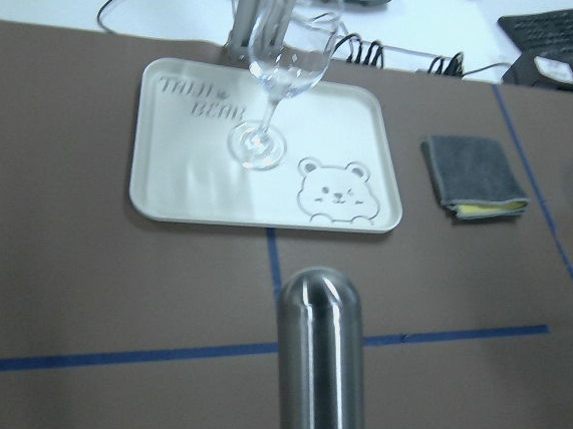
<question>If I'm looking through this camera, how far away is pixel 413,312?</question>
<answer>Somewhere near 19.8 in.</answer>
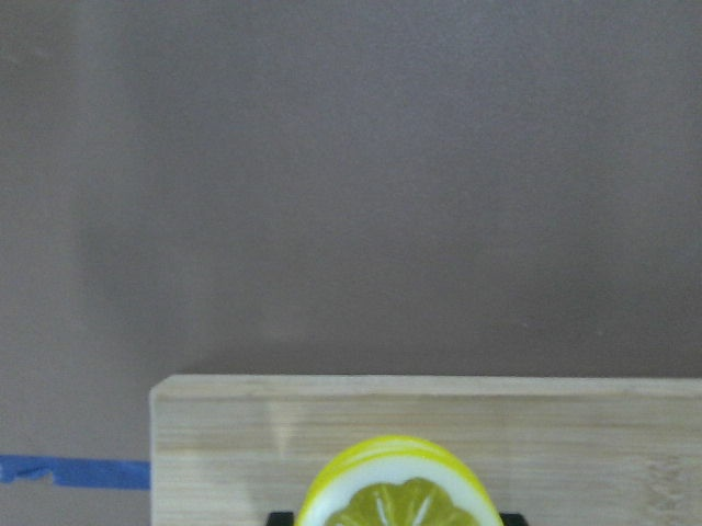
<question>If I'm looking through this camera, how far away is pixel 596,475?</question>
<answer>Somewhere near 5.9 in.</answer>
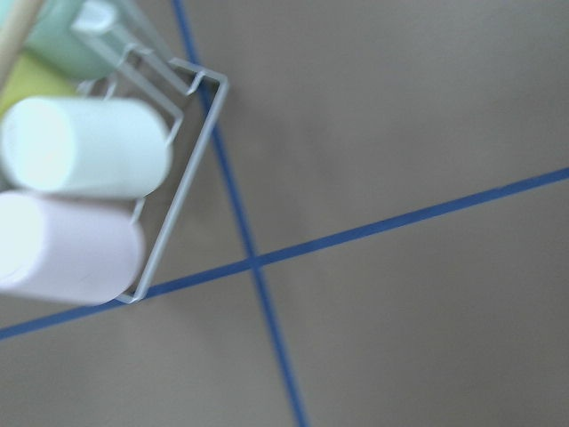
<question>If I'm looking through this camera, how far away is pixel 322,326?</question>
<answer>Somewhere near 14.0 in.</answer>
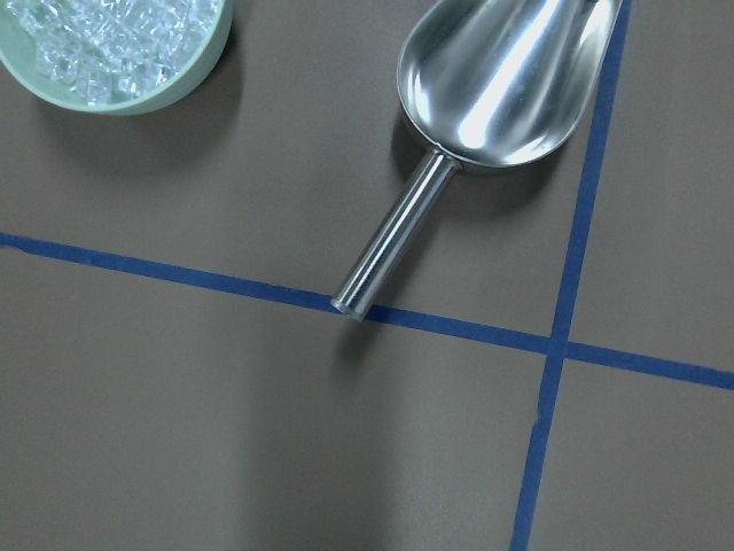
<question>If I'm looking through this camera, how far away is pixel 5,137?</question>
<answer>Somewhere near 13.3 in.</answer>
